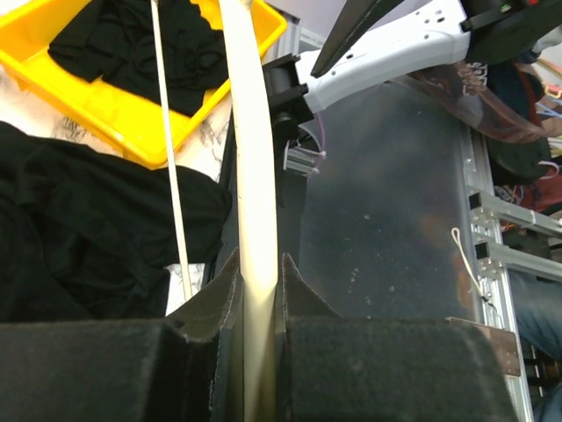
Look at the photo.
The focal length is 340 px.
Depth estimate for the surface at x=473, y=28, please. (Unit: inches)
Roughly 14.1 in.
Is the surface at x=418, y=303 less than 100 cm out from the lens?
yes
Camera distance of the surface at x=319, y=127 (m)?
Approximately 0.623 m.
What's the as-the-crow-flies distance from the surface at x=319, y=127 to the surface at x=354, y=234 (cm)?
That's roughly 20.3 cm.
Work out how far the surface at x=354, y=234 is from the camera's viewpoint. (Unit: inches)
The camera is 22.6 in from the surface at x=354, y=234.
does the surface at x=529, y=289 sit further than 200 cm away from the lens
no
